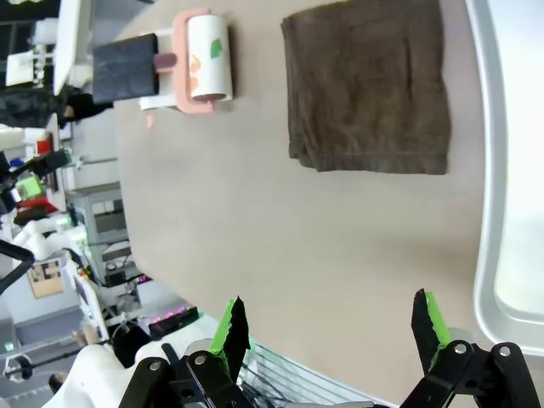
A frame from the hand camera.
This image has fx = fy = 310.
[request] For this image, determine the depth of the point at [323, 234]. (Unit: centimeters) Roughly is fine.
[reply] 32 centimeters
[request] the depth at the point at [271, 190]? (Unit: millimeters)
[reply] 357 millimeters
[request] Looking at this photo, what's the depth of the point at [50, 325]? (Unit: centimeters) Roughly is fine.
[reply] 440 centimeters
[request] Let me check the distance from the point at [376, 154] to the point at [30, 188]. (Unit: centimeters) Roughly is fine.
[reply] 42 centimeters
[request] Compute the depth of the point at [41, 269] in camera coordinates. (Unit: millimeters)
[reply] 2147 millimeters
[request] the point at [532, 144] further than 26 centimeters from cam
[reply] no
